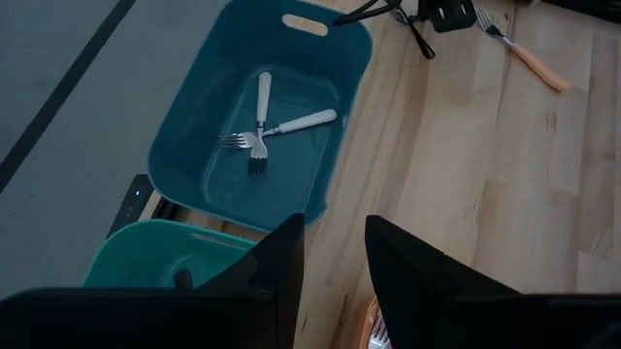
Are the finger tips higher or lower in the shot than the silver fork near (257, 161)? Lower.
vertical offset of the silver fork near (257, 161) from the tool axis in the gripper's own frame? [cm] Down by 6.9 cm.
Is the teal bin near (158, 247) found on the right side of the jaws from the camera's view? No.
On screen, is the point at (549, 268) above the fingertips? No.
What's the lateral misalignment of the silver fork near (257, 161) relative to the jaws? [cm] Left by 8.6 cm.
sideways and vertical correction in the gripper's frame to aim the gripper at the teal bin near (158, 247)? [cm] Left by 17.6 cm, down by 12.9 cm.
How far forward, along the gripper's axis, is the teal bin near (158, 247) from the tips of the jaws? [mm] Around 193 mm.
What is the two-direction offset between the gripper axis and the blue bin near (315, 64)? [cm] Left by 0.7 cm, up by 5.5 cm.
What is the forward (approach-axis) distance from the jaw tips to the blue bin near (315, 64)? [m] Around 0.397 m.
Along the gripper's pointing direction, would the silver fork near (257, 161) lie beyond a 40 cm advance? No.
